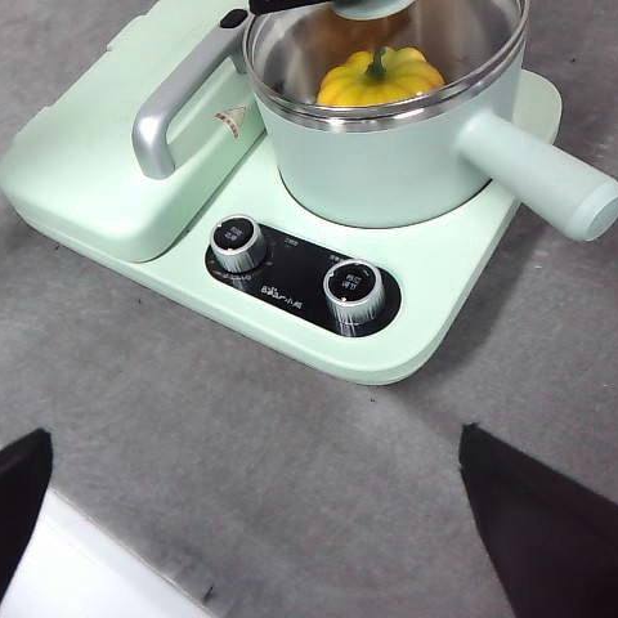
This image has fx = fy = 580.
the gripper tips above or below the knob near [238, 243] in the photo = Below
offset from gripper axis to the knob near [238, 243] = Left by 10mm, then down by 22mm
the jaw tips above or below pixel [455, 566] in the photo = Above
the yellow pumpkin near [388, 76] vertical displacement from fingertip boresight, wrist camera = Up by 75mm
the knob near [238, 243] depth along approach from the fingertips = 248mm
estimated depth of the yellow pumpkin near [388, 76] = 358mm
